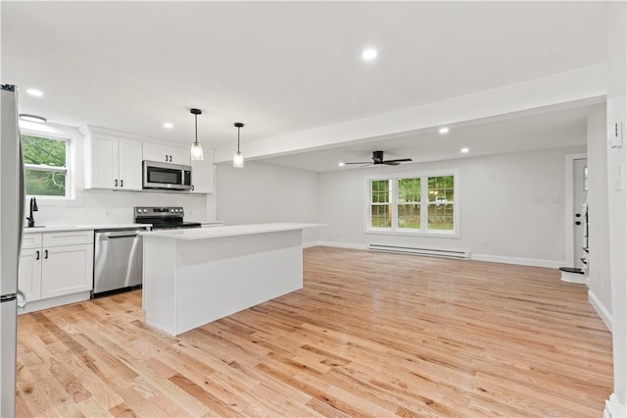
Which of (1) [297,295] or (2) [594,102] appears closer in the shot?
(2) [594,102]

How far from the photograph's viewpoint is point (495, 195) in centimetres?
648

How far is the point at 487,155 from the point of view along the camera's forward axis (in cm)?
651

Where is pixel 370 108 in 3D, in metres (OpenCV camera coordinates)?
(0.68, -1.20, 3.61)

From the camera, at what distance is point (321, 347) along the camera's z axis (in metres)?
2.52

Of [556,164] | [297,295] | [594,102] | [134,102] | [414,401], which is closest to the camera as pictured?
[414,401]

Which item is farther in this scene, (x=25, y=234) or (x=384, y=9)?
(x=25, y=234)

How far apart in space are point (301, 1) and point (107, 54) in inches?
64.4

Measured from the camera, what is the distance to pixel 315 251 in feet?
26.1

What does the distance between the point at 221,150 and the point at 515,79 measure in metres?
4.73

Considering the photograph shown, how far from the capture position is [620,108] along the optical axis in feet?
5.05

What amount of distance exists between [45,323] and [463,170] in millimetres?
7519

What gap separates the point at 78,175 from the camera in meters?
4.41

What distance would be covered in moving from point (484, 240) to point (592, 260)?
297cm

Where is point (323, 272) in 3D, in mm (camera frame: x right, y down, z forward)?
(186, 1141, 5453)

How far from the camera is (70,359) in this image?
91.4 inches

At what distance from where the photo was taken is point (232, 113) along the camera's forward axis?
3.77 metres

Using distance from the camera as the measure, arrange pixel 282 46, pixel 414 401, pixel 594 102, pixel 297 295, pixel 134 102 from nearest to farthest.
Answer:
1. pixel 414 401
2. pixel 282 46
3. pixel 594 102
4. pixel 134 102
5. pixel 297 295

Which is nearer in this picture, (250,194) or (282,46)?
(282,46)

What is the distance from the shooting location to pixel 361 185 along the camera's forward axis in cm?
848

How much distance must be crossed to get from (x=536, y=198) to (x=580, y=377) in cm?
491

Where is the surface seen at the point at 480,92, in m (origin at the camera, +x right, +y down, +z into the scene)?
(1.73, -1.20, 3.12)

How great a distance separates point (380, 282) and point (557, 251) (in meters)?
3.77
